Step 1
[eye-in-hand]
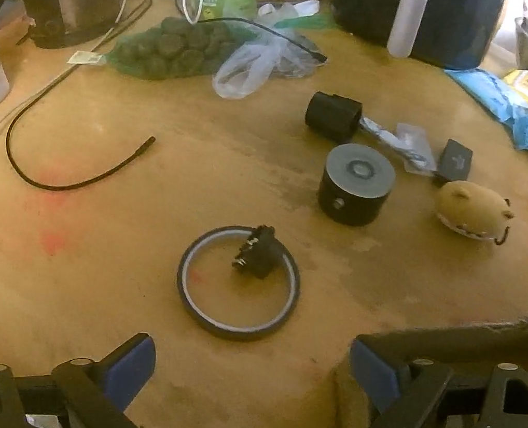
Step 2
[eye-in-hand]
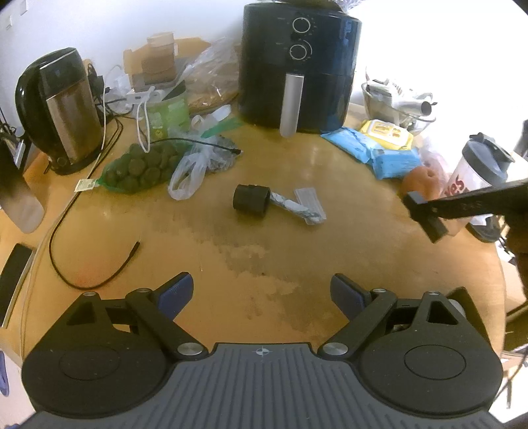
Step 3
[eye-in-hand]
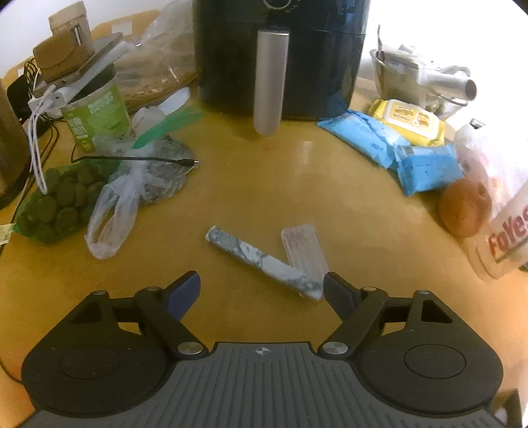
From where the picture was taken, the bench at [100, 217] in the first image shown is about 30.3 centimeters away.
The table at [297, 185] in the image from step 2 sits 41.5 centimeters from the camera.
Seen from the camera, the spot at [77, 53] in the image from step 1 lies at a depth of 41.5 centimeters.
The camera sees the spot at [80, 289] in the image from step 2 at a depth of 26.6 centimeters.
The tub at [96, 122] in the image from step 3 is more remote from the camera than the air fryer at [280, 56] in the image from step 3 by 4.2 centimeters.
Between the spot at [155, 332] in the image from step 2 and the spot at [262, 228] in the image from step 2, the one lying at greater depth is the spot at [262, 228] in the image from step 2.
